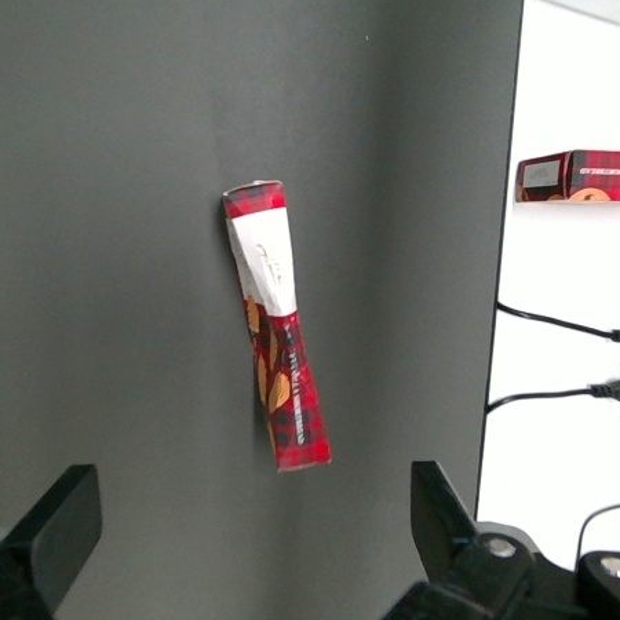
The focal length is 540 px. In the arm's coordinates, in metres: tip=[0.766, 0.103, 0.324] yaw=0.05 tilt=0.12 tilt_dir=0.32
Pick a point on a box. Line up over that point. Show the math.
Box: at (276, 328)
Where the gripper would land: (235, 307)
Gap right in the picture: about 0.027 m
Gap up in the picture: about 0.001 m
Picture right, in the arm's axes = (cos(yaw), sin(yaw)) = (cos(0.05), sin(0.05)) = (0.999, 0.050)
Picture up, in the arm's axes = (-sin(yaw), cos(yaw)) = (-0.050, 0.999)
Move = gap right * picture right + gap up * picture up = 0.027 * (0.999, 0.050) + 0.001 * (-0.050, 0.999) = (0.027, 0.002) m
New position = tip + move = (0.766, 0.103) + (0.027, 0.002) = (0.793, 0.105) m
Length of the move = sqrt(0.027^2 + 0.002^2) = 0.027 m
Lined up before the move (within 0.02 m)? 0.027 >= 0.02, so no
